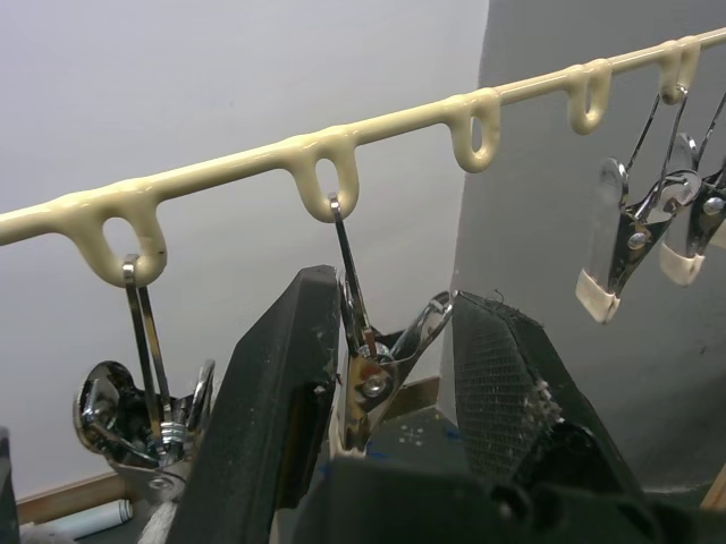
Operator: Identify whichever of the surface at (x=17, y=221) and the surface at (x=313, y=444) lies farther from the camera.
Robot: My answer is the surface at (x=17, y=221).
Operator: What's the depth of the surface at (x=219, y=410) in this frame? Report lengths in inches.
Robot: 2.5 inches.
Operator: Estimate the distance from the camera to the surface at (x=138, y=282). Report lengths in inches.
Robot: The camera is 4.7 inches from the surface at (x=138, y=282).
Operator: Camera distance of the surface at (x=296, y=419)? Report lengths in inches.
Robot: 2.5 inches or so.
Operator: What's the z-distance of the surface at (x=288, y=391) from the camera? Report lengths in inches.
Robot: Estimated at 2.5 inches.
